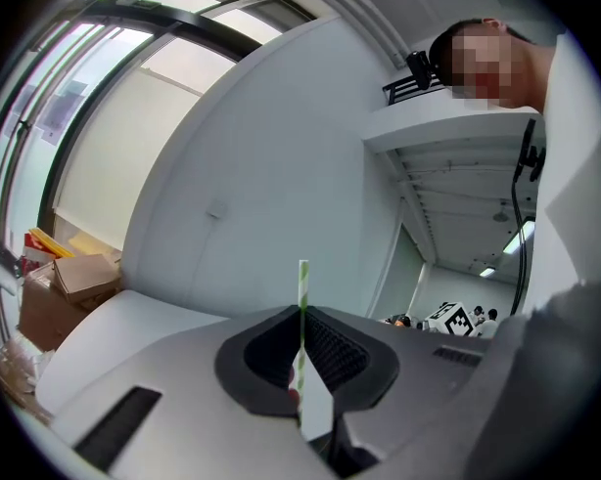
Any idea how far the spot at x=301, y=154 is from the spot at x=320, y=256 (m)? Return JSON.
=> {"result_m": 0.727}
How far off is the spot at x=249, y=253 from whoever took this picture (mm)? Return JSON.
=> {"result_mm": 791}
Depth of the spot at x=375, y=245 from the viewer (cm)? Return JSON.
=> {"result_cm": 156.3}
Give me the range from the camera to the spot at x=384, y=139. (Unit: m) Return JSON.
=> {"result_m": 1.076}
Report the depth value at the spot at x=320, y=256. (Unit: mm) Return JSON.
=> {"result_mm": 1092}
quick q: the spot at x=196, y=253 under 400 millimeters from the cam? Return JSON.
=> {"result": false}
